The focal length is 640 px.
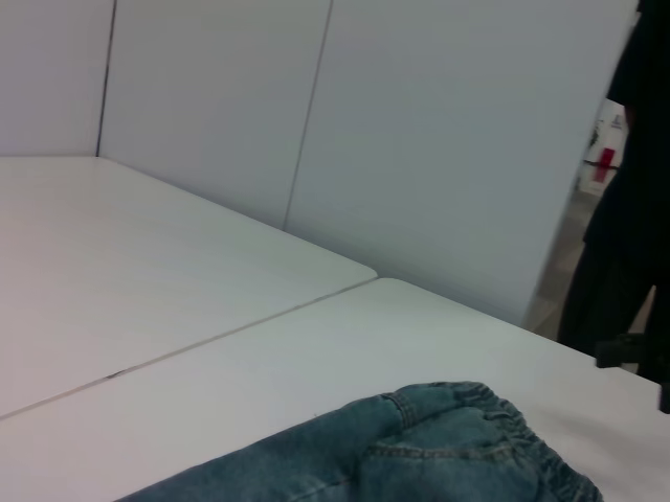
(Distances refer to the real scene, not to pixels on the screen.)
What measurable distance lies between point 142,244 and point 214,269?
101 mm

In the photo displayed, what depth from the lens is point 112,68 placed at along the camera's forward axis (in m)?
1.111

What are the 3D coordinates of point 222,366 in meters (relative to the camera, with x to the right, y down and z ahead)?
(-0.090, 0.096, 0.546)

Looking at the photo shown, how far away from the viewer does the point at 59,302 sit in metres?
0.590

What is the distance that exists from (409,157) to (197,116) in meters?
0.377

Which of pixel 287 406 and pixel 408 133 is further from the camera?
pixel 408 133

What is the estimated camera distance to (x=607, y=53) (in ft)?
2.496

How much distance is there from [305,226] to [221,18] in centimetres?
34.8

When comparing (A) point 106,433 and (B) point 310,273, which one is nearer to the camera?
(A) point 106,433

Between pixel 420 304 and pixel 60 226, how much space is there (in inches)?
17.89

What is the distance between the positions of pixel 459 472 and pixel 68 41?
3.077ft

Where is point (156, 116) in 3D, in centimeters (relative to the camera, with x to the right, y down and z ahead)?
(-29.2, -23.6, 109.1)

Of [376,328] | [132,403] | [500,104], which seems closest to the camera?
[132,403]

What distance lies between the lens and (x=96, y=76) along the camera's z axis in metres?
1.102

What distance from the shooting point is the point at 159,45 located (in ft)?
3.476

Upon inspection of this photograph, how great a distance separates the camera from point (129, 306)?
0.614 metres

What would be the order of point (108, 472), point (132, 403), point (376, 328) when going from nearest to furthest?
point (108, 472) → point (132, 403) → point (376, 328)

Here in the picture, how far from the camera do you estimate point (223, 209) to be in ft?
3.373

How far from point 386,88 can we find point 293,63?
0.156 m

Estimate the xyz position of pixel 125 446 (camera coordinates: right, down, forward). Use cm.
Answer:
(-13.2, 12.5, 41.9)

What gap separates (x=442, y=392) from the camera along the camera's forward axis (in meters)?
0.467

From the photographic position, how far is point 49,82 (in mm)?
1033

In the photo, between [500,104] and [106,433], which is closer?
[106,433]
